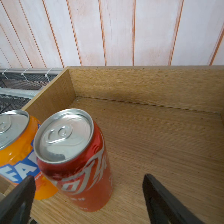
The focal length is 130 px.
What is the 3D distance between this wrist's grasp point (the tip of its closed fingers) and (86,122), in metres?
0.043

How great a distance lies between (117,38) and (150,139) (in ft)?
0.698

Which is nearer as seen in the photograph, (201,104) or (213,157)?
(213,157)

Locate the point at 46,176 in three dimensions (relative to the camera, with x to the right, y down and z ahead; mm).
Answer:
(-52, 47, 91)

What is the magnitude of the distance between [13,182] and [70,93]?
225 millimetres

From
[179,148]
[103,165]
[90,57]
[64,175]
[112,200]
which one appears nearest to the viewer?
[64,175]

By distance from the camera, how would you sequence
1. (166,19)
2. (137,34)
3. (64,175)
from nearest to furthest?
(64,175)
(166,19)
(137,34)

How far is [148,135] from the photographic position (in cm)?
23.8

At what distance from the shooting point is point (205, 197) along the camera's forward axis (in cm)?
17.3

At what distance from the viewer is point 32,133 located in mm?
115

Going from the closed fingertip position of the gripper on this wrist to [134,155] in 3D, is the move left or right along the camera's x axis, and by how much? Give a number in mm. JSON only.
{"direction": "right", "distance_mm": 53}

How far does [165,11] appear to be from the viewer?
0.792 ft

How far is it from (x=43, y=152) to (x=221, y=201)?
20.2cm

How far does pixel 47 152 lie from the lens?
0.306 feet

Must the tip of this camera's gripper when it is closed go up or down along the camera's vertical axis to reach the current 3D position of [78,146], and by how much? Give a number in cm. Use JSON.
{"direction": "up", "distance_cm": 2.4}

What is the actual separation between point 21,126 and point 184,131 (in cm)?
24.6

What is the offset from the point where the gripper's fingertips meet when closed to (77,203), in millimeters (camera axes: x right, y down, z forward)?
(-17, 41, 34)

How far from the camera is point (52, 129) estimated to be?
0.349 feet

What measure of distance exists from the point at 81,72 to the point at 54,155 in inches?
9.19

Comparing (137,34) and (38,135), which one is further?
(137,34)

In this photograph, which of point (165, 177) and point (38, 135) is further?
point (165, 177)

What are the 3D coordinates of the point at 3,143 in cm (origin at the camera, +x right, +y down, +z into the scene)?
(-10.0, 2.7, 9.8)

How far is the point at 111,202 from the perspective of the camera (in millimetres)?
168

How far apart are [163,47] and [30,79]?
38.3 cm

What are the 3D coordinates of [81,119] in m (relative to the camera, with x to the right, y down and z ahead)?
(-0.029, 0.007, 0.111)

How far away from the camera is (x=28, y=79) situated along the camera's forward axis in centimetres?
37.4

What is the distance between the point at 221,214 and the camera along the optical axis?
0.533 ft
